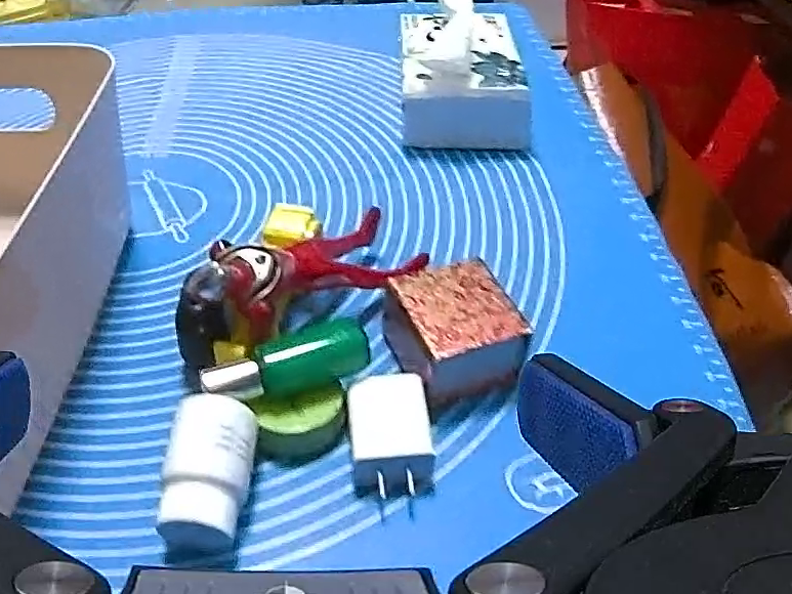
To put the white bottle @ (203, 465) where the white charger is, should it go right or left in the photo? right
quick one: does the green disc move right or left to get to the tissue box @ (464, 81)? right
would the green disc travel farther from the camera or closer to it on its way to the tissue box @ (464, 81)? farther
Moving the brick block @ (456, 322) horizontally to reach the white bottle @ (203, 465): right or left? left
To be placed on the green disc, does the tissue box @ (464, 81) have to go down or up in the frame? down
